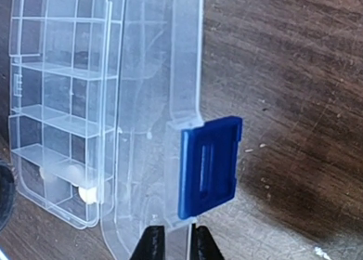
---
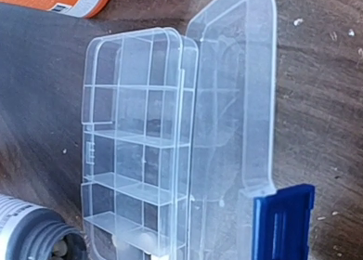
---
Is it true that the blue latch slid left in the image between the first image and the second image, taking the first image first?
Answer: no
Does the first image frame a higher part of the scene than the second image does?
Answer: no
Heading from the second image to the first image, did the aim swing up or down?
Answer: down
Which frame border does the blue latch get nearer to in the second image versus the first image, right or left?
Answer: right
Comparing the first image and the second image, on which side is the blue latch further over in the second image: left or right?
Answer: right
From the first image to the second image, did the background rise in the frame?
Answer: no
